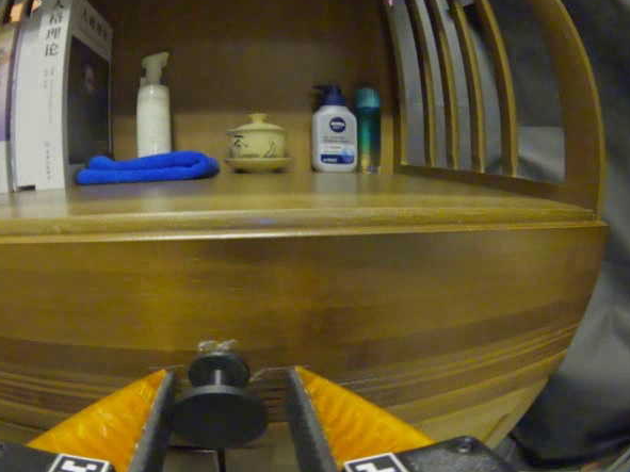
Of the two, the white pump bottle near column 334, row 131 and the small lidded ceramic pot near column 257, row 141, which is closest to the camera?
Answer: The small lidded ceramic pot
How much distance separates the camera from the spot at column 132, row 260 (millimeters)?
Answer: Around 119 millimeters
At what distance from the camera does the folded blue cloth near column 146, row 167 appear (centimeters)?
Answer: Around 30.7 centimeters
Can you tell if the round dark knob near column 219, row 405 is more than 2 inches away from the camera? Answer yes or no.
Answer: Yes
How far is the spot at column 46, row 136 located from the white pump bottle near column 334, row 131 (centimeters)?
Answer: Around 35.6 centimeters
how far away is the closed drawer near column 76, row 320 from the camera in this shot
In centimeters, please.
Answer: Around 11.8 centimeters
